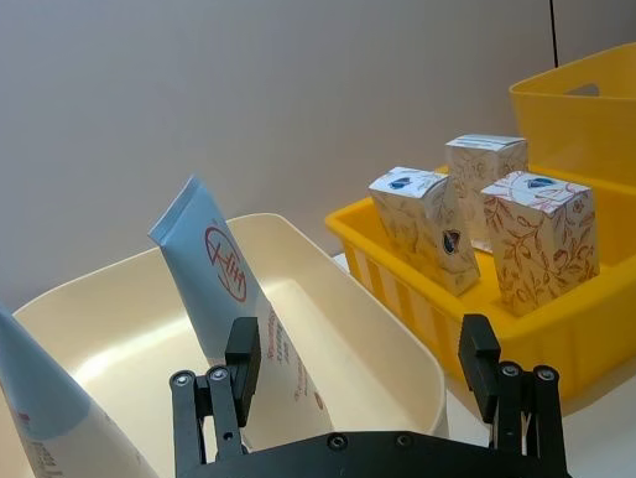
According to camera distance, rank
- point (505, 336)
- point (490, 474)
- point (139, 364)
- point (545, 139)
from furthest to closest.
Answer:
point (545, 139), point (139, 364), point (505, 336), point (490, 474)

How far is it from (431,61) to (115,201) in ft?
1.12

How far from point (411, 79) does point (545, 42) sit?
18.1 cm

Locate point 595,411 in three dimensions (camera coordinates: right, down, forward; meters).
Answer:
(0.155, 0.096, 0.261)

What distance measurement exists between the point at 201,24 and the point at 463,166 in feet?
0.84

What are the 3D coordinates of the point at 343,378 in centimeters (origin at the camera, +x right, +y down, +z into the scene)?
(1.8, 9.8, 34.3)

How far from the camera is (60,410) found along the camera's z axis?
0.19 meters

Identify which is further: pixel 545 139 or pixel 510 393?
pixel 545 139

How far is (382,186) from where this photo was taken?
376mm

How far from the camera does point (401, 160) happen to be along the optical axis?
1.736 ft

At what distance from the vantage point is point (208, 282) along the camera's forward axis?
204 millimetres

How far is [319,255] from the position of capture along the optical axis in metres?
0.36

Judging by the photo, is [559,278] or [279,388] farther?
[559,278]

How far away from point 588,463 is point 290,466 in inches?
7.37

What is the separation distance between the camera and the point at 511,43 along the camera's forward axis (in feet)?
1.75

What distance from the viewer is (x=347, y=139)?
0.50 metres

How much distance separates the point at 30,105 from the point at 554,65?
1.792 feet

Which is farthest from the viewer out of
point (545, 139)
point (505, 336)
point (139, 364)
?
point (545, 139)

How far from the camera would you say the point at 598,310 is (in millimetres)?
241

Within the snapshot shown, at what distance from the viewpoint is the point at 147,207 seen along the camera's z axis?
0.46 m

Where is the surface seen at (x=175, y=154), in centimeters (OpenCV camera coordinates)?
(-12.9, -7.7, 44.8)

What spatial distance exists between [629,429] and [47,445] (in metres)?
0.28

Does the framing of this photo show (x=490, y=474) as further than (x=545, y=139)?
No
